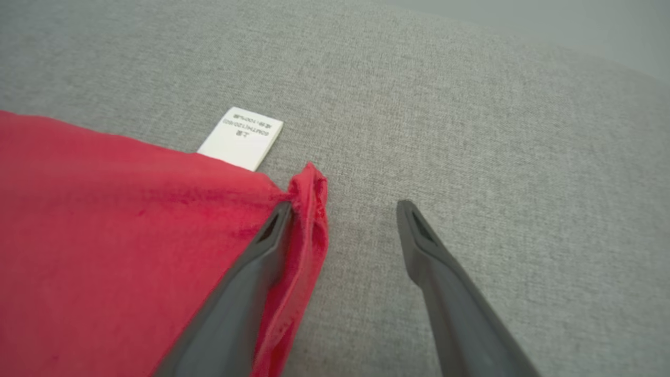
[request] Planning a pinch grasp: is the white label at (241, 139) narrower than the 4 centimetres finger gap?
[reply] Yes
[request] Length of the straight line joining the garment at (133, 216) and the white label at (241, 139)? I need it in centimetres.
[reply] 5.2 centimetres
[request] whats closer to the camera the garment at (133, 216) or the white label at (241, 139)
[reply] The garment
